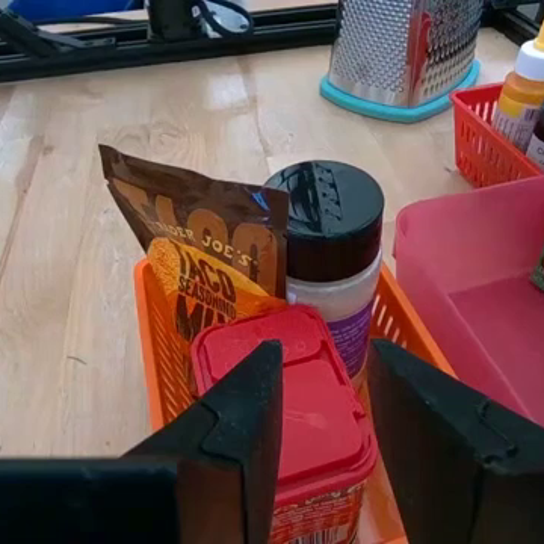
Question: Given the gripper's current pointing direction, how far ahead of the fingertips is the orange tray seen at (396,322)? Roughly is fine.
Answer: 10 centimetres

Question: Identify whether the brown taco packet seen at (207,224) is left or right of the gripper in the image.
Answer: left

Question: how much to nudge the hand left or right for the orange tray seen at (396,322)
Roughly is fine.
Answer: right: 4 centimetres

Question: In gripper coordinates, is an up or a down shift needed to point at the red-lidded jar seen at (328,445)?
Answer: down

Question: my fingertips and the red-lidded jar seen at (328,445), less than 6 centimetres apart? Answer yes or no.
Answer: yes

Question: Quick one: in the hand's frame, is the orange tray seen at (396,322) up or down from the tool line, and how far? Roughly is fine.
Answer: down: 4 centimetres

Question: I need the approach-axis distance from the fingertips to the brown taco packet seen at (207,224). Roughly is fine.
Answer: 7 centimetres

